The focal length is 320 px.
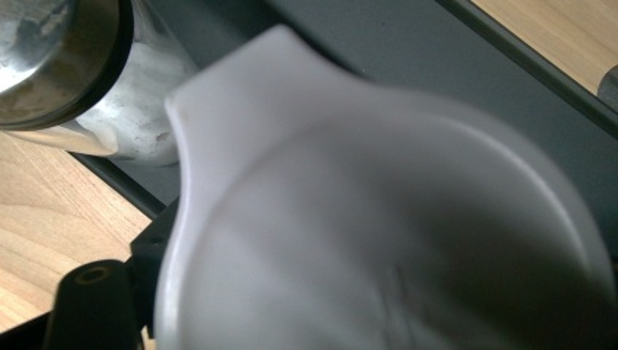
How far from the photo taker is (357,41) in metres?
0.228

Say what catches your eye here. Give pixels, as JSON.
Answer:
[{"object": "shaker", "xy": [88, 80]}, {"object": "white jar", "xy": [379, 219]}]

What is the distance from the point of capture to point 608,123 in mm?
227

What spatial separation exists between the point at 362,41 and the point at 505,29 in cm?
10.5

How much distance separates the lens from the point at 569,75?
0.226 m

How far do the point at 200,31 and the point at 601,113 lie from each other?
294mm

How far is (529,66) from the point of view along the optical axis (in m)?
0.228

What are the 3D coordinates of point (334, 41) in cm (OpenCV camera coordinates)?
(1.9, -9.6, 22.8)

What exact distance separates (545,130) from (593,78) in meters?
0.051

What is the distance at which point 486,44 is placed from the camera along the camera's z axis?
229 millimetres

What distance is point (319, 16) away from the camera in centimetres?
22.7

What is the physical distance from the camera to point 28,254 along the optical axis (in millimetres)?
218

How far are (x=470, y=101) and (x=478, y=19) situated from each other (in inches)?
2.37

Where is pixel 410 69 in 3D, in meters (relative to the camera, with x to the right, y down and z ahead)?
(0.074, -0.076, 0.228)

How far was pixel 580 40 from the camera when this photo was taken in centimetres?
22.8
